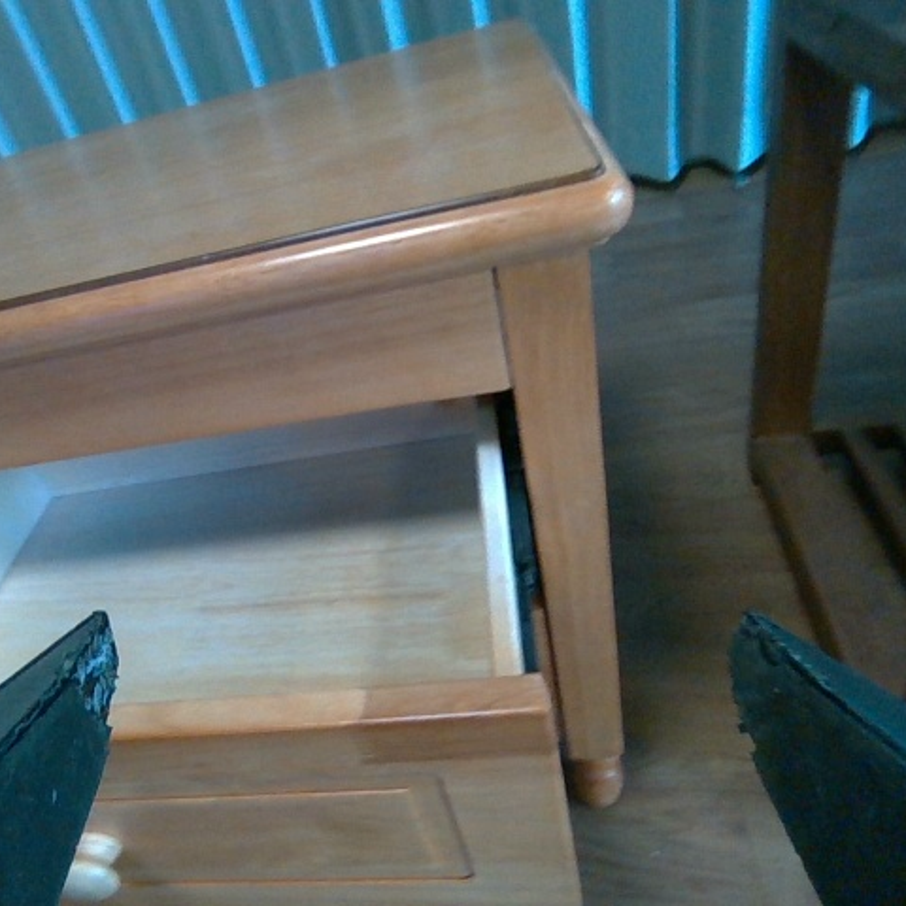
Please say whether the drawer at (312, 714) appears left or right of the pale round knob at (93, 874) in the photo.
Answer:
right
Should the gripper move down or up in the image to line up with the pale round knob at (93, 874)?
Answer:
down
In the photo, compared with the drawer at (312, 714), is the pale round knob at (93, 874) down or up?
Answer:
down
